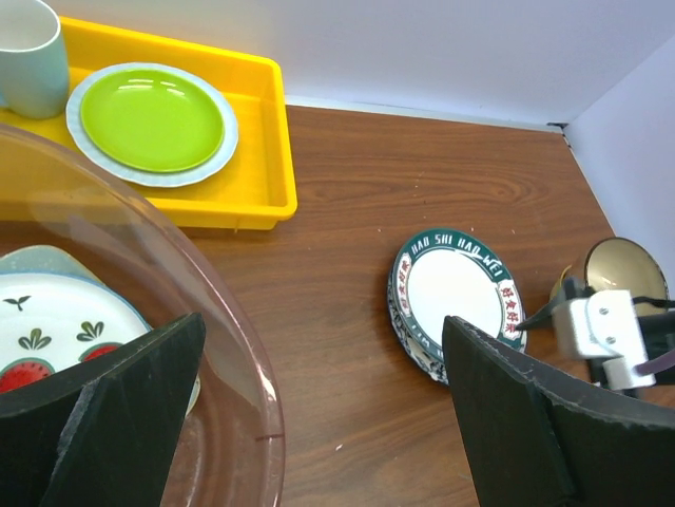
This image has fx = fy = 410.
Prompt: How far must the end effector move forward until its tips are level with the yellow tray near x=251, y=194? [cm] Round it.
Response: About 32 cm along the axis.

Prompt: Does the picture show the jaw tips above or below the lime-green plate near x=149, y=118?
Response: In the picture, the jaw tips are below the lime-green plate near x=149, y=118.

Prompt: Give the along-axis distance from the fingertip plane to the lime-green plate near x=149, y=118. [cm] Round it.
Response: Estimated 36 cm.

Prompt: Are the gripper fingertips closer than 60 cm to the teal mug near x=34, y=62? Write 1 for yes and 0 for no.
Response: 1

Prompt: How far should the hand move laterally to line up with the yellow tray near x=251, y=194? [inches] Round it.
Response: Roughly 4 in left for the yellow tray near x=251, y=194.

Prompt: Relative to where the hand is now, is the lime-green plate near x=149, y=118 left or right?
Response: From what I can see, left.

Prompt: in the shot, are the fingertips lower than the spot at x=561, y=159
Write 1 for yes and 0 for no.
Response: 1.

